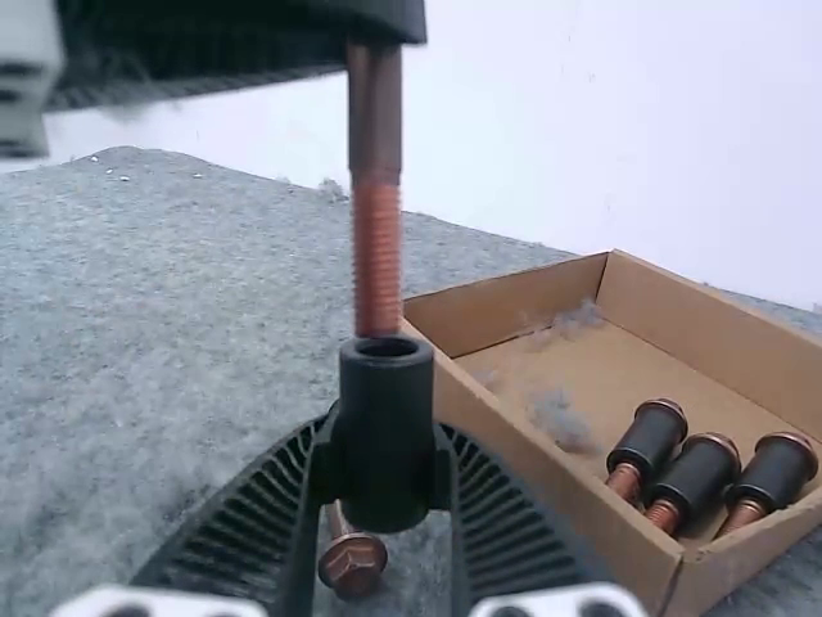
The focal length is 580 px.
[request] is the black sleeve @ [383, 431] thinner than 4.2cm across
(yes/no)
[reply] yes
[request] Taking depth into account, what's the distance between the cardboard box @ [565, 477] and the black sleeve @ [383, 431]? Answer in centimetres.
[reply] approx. 8.1cm
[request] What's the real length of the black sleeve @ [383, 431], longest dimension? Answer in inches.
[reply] approx. 1.5in
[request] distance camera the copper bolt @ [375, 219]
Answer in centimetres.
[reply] approx. 10.5cm
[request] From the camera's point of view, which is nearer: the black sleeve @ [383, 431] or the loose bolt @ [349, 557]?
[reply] the black sleeve
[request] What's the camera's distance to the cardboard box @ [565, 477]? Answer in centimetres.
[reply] approx. 16.8cm
